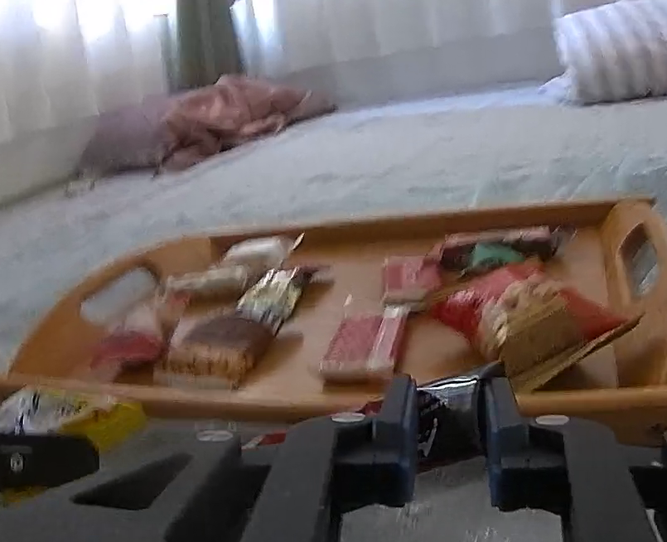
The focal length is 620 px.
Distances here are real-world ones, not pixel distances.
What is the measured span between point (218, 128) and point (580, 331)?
3.819 ft

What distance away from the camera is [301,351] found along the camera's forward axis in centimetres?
31.7

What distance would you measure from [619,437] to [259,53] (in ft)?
6.170

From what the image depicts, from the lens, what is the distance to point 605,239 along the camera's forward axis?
1.193 feet

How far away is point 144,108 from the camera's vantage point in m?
1.458

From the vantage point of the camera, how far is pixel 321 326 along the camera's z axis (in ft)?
1.125

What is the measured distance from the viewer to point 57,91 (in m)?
1.370

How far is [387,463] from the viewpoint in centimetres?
9.3

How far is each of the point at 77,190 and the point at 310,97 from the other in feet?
2.528

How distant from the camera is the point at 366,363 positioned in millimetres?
271

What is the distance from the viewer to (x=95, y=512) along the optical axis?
70mm

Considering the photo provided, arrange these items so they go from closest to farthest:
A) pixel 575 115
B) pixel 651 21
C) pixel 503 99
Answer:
pixel 575 115
pixel 651 21
pixel 503 99

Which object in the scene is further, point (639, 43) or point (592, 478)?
point (639, 43)

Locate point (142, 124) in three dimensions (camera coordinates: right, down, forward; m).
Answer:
(-0.454, -0.330, 1.371)

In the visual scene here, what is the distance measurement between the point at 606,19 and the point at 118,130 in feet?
3.797

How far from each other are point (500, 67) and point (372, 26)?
1.316ft

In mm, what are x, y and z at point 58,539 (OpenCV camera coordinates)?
(-34, 31, 63)

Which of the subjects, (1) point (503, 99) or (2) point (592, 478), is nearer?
(2) point (592, 478)

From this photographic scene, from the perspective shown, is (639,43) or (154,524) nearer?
(154,524)

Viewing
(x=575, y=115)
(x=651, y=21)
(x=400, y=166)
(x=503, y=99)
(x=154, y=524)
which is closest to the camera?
(x=154, y=524)

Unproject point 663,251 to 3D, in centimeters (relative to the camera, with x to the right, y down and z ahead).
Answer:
(15.2, -0.8, 25.8)

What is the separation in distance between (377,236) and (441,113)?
883mm

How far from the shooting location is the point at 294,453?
0.087 m
